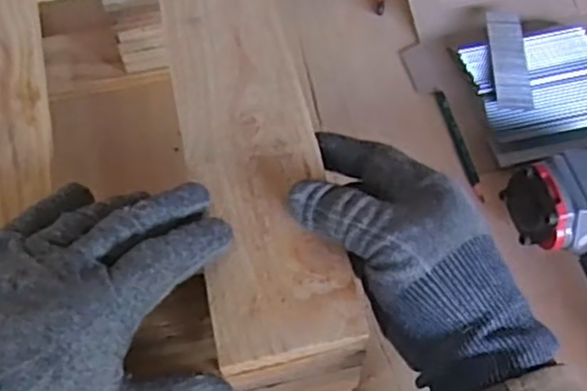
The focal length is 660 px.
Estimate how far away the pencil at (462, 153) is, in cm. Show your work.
Opposite edges: (436, 90), (482, 201)
Physical size parallel to the image plane ≈ 9.7 cm
Size in the image = √((482 - 436)² + (201 - 90)²) = 120 px
Distance from the camera = focal length · physical size / size in the image = 660 · 9.7 / 120 = 53.3 cm
